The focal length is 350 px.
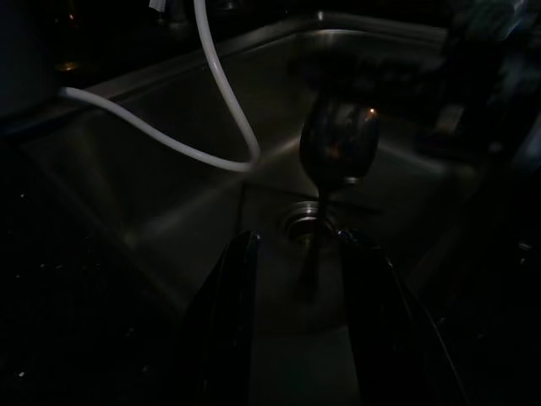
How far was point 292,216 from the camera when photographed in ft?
1.555

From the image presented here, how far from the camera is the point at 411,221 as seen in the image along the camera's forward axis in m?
0.453

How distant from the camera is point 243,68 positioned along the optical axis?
1.516 feet

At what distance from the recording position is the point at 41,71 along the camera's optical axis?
1.044 ft

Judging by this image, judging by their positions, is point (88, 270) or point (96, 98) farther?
point (96, 98)

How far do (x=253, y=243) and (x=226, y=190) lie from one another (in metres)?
0.409

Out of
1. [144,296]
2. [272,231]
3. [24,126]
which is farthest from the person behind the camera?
[272,231]

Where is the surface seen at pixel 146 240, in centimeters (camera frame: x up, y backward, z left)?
(-5.2, -43.7, 16.0)

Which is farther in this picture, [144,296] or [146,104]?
[146,104]

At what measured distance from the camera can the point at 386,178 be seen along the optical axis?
0.518 m

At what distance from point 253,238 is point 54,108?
0.324 meters

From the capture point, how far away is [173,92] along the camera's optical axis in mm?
411

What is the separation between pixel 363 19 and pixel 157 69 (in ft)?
1.048

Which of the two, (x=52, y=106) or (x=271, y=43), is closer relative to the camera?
(x=52, y=106)

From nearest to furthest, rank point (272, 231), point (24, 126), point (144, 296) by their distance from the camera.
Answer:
point (144, 296) → point (24, 126) → point (272, 231)

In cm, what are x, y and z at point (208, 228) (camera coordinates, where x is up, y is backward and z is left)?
(-3.8, -45.3, 8.5)

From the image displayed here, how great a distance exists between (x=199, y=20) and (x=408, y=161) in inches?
14.46

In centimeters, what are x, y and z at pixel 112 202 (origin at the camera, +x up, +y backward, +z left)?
(-0.3, -39.9, 18.6)

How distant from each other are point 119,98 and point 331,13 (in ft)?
1.181

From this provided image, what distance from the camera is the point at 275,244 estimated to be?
43.4cm

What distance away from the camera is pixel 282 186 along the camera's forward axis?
1.682 ft

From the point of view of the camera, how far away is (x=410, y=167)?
0.529 meters

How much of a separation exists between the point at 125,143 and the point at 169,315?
281 mm
